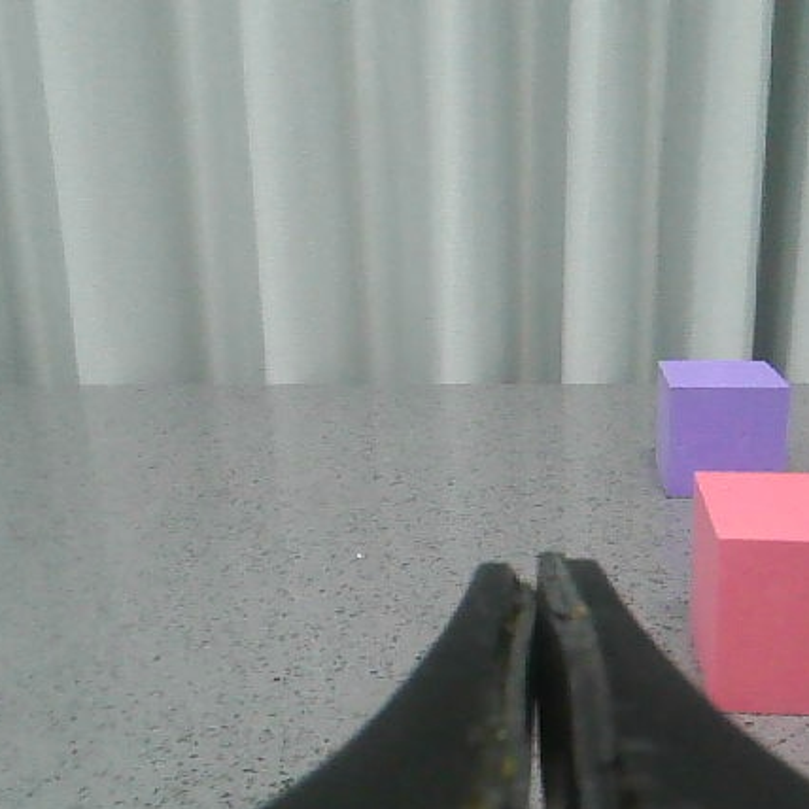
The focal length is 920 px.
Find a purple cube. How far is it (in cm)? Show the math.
Location: (722, 407)
Edges: (658, 429), (787, 429)
Size in pixels = 787 − 658 = 129 px
Real size ≈ 6.4 cm
Distance from the camera = focal length × real size ÷ size in pixels = 920 × 6.4 ÷ 129 = 45.6 cm
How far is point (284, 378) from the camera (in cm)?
72.0
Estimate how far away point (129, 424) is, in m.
0.623
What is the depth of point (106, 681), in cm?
32.0
